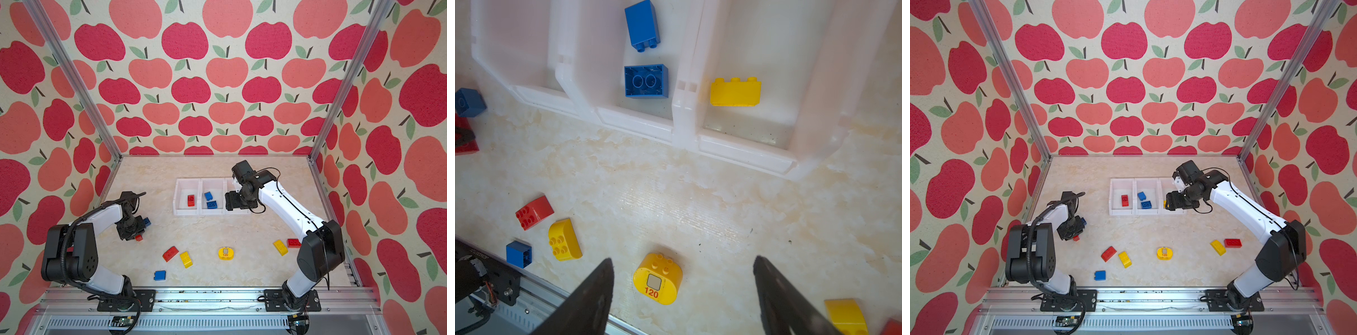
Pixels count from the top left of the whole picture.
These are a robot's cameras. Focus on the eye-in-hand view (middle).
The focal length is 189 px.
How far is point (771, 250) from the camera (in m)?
0.238
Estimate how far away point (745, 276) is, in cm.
25.1
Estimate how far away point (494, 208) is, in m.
0.348
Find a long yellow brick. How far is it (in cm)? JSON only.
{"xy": [735, 92], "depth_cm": 18.6}
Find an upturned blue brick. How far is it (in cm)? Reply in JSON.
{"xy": [646, 80], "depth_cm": 21.6}
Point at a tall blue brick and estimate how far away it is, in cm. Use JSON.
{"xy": [642, 26], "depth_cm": 21.4}
